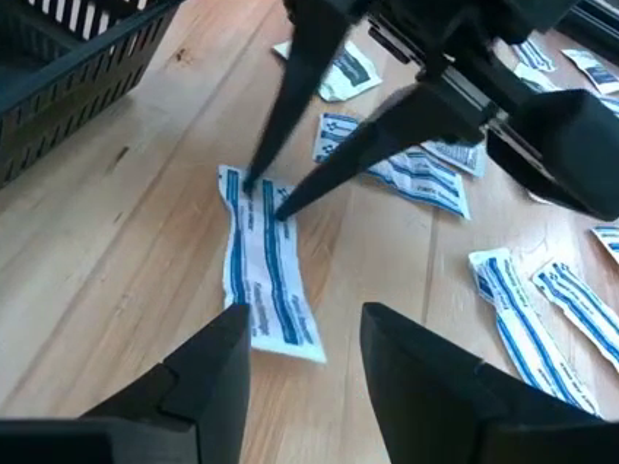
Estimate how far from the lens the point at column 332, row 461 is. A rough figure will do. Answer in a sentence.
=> In camera coordinates, the point at column 332, row 461 has a depth of 15 cm.
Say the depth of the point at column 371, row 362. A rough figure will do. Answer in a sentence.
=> As far as I can tell, the point at column 371, row 362 is 10 cm from the camera.
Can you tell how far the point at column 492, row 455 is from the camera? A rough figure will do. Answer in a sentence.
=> The distance from the camera to the point at column 492, row 455 is 6 cm.
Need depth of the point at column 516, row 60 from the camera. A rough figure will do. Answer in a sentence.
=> From the lens, the point at column 516, row 60 is about 41 cm away.
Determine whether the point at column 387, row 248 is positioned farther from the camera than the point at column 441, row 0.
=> Yes.
